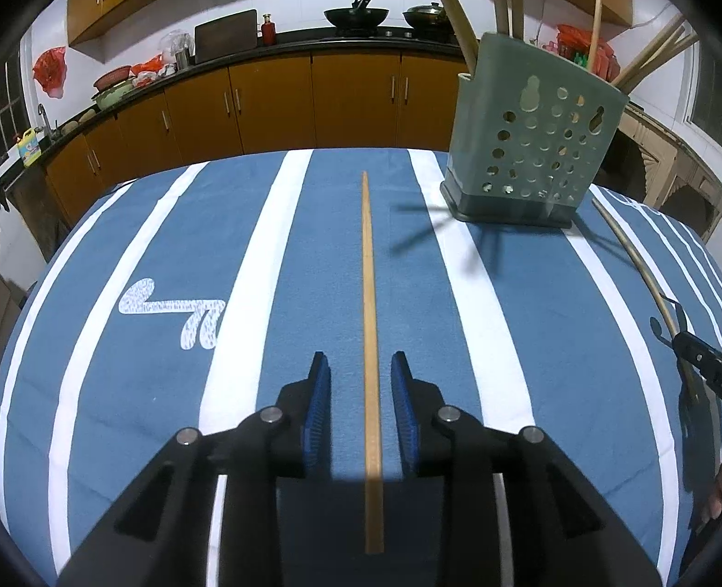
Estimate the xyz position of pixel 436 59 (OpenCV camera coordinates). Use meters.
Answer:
(0.330, -1.018, 0.884)

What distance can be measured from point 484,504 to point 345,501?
70mm

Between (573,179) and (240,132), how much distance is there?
4.639 ft

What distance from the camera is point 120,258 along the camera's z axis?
0.182m

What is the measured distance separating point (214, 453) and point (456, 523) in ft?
0.208

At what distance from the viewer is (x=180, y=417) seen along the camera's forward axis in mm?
110

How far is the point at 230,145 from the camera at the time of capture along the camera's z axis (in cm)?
118.6

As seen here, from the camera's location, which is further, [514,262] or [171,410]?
[514,262]

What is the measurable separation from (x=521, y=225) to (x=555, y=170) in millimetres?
58

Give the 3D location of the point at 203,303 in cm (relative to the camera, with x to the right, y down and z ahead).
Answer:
(-9.6, 0.6, 15.5)

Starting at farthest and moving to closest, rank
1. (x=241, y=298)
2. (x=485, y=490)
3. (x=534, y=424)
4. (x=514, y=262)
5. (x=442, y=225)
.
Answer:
(x=442, y=225), (x=514, y=262), (x=241, y=298), (x=534, y=424), (x=485, y=490)

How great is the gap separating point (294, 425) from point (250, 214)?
0.185 m

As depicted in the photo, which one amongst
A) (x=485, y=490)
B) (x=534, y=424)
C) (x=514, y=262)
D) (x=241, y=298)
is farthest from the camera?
(x=514, y=262)

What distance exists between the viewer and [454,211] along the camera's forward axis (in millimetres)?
209

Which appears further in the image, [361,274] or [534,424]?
[361,274]

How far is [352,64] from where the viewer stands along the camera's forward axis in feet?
3.017

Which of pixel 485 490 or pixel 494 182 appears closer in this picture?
pixel 485 490

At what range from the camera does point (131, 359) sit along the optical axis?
12.6 cm

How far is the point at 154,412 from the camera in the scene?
0.358ft

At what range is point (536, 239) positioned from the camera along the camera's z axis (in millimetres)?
197

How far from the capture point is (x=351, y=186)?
0.766 feet

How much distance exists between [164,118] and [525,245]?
64.50 inches

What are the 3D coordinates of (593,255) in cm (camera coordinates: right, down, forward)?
(20.9, -3.4, 18.9)
